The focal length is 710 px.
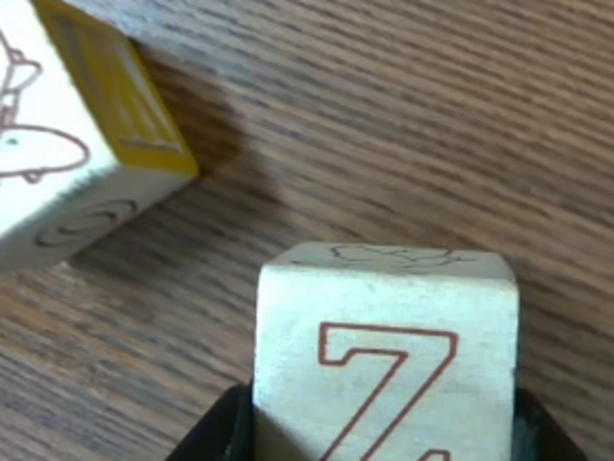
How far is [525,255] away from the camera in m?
0.112

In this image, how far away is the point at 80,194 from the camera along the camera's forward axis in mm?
98

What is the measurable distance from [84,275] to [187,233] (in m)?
0.020

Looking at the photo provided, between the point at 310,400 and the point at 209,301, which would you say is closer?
the point at 310,400

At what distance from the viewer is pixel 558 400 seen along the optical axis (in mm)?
112

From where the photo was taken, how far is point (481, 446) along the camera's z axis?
0.084 metres

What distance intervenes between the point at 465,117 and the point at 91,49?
0.192ft

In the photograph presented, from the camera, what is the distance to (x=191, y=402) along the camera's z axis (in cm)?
12.6

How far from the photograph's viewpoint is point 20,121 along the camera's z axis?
98mm

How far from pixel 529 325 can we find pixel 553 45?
4.5 cm

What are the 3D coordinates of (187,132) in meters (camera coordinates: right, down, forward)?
(-0.020, -0.017, 0.124)

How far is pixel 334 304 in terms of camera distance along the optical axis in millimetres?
86

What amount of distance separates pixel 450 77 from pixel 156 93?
0.165 ft

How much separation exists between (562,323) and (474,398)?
35 millimetres

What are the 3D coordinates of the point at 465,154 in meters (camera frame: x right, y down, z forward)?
(0.026, -0.012, 0.113)

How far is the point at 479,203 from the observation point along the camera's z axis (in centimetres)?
11.3

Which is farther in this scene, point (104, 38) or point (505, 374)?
point (104, 38)

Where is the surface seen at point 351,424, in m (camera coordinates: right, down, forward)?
(0.006, 0.023, 0.086)

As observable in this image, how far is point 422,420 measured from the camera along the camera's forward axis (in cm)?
8.5
